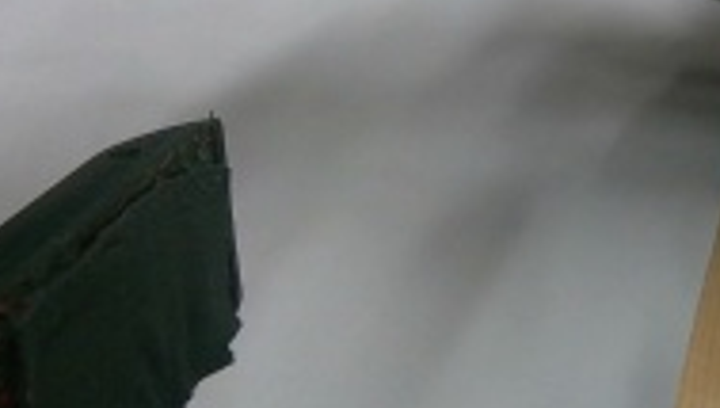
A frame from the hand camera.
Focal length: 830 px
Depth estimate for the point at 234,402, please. Somewhere near 6.9 inches.
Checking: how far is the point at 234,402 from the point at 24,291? Approximately 4.4 inches.
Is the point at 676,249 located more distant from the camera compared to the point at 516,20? No.
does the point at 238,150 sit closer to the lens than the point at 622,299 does No.
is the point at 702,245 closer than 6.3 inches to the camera No.
